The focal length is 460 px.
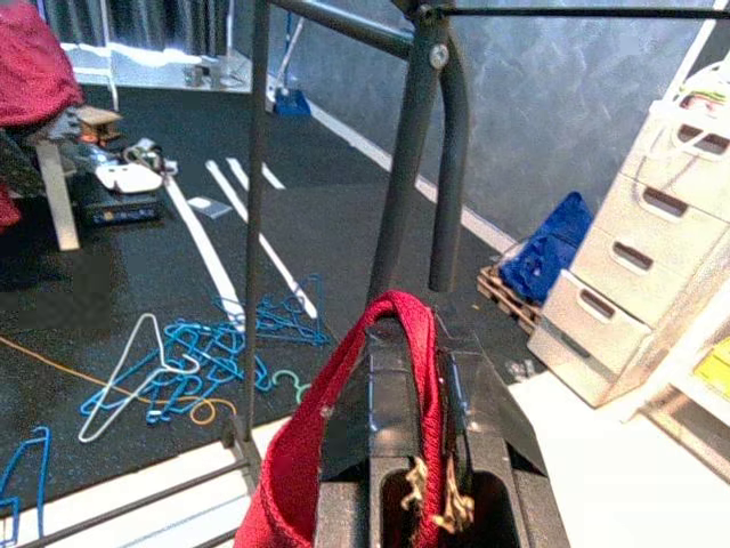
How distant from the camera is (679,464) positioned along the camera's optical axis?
1201mm

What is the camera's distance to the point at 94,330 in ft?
3.633

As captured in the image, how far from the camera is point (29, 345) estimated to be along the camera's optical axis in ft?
3.400

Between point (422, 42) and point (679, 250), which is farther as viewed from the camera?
point (679, 250)

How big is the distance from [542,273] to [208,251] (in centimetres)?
108.4

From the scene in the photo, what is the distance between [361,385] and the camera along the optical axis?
7.2cm

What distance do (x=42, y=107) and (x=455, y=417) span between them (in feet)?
4.263

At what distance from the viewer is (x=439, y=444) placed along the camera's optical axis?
0.224 feet

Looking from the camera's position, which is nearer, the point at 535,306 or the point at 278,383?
the point at 278,383

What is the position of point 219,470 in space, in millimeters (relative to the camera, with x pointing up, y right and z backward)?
(-358, -257, -794)

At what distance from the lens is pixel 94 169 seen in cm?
158.2

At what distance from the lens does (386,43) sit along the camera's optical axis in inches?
12.19

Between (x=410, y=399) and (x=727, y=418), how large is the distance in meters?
1.392

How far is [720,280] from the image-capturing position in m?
1.173

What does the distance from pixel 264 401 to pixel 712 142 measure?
116.2cm

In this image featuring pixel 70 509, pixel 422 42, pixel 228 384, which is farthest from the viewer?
pixel 228 384

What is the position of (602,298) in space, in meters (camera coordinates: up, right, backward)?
(-0.090, 0.646, -1.251)

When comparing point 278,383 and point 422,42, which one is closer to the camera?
point 422,42

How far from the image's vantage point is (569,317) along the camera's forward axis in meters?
1.311

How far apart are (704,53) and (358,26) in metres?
1.342

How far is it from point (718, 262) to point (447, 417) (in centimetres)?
132.2

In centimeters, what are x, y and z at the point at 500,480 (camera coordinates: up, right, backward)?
(-2.9, 1.8, -6.2)

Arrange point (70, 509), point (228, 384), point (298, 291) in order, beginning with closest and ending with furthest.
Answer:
point (70, 509)
point (228, 384)
point (298, 291)
